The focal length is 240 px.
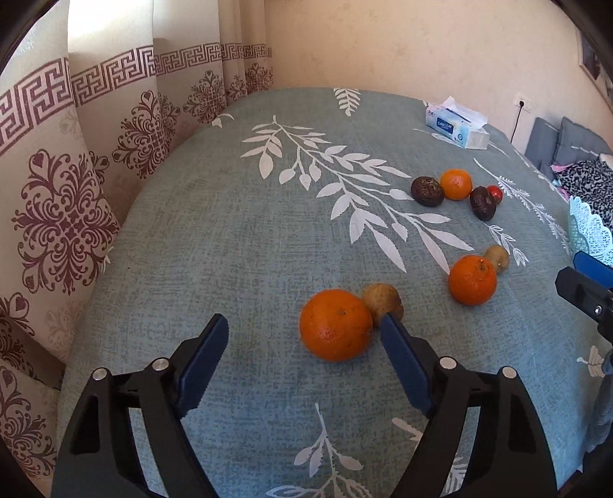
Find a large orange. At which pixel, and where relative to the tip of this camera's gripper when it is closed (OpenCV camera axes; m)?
(335, 325), offset (0.015, 0.000, -0.023)

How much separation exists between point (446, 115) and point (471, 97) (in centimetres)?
99.2

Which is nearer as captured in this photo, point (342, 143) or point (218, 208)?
point (218, 208)

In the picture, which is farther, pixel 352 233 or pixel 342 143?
pixel 342 143

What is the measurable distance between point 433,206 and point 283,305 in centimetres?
18.8

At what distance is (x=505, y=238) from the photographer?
195 millimetres

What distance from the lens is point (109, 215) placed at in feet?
0.57

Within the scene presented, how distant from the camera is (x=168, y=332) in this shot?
4.87 inches

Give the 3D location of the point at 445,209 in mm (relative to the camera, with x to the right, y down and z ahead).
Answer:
(155, -48, 221)

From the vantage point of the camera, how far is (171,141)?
403 millimetres

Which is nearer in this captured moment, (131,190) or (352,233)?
(352,233)

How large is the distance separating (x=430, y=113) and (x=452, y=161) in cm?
18.0

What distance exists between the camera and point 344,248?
181 millimetres

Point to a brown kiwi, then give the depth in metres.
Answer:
(382, 298), 0.126 metres

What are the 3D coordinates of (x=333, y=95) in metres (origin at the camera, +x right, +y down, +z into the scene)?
(0.069, -0.369, 0.461)

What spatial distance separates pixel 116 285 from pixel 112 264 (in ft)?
0.08

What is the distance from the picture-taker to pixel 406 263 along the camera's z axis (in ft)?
0.57

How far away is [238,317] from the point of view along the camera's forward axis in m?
0.14

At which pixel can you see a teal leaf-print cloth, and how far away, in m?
(238,245), 0.176 m

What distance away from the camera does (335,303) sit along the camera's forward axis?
0.377 feet
